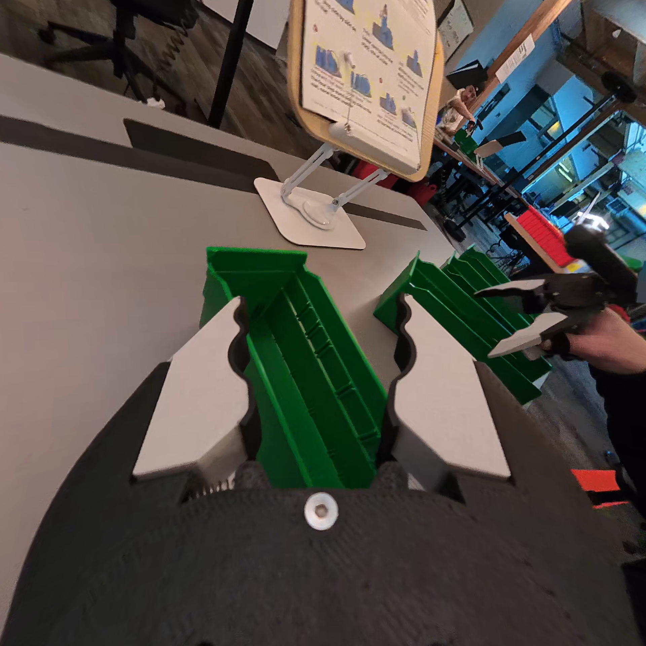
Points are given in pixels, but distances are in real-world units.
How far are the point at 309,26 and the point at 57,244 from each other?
35.5cm

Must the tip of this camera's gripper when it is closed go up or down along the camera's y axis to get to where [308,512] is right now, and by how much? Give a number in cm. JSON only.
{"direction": "down", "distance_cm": 5.1}

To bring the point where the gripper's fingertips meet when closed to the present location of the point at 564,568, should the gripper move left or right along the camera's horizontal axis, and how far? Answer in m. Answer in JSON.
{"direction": "right", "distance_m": 0.040}

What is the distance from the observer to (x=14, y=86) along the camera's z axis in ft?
1.08

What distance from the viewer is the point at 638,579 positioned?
1.148ft

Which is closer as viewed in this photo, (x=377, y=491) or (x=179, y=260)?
(x=377, y=491)

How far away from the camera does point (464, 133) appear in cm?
304.5

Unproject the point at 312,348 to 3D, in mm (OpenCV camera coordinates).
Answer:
(-11, 27, 286)

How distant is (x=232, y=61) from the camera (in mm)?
1567

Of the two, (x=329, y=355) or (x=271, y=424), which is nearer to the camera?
(x=271, y=424)

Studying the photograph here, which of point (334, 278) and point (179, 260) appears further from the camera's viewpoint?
point (334, 278)

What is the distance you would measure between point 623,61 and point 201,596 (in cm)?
868.1

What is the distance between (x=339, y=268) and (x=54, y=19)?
255.2 centimetres

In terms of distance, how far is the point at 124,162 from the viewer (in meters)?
0.36

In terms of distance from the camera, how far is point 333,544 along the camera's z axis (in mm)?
45

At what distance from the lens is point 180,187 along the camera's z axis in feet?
1.28

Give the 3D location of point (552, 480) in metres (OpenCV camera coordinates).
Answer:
(0.049, 0.033, 0.057)

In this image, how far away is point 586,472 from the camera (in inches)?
57.57

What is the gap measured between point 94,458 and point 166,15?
192.6 centimetres

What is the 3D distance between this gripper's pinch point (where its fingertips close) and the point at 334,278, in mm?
330

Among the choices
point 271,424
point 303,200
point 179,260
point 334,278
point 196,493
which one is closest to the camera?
point 196,493

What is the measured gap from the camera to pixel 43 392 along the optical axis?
0.20m

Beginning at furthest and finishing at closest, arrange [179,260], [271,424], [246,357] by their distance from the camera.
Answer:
[179,260], [271,424], [246,357]

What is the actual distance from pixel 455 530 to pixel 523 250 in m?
2.19

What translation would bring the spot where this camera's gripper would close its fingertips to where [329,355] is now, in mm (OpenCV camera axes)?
(6, 49, 122)

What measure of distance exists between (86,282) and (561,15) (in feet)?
26.09

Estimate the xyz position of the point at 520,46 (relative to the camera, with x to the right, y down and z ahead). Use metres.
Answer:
(2.419, -3.383, 3.317)
